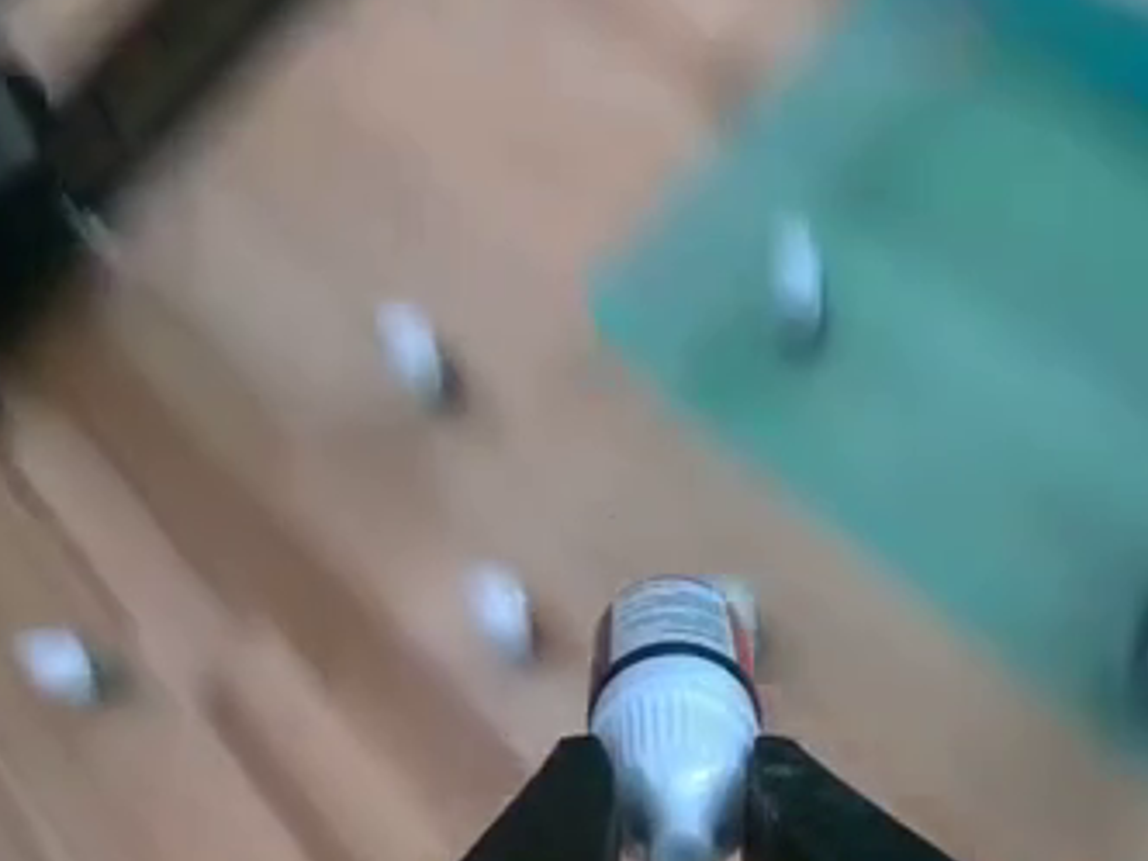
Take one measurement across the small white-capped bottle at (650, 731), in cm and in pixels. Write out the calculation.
Physical span ~ 1.7 cm
Edge pixels: (589, 731), (762, 731)
Span in the image = 762 - 589 = 173 px
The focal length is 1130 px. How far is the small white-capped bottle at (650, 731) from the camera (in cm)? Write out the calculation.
Depth = focal length * physical span / span in the image = 1130 * 1.7 / 173 = 11.1 cm
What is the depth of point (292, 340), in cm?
47.5
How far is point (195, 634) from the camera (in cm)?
45.3
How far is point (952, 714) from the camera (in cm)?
35.2
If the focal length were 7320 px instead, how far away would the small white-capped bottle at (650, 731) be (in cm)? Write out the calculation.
Depth = focal length * physical span / span in the image = 7320 * 1.7 / 173 = 71.9 cm
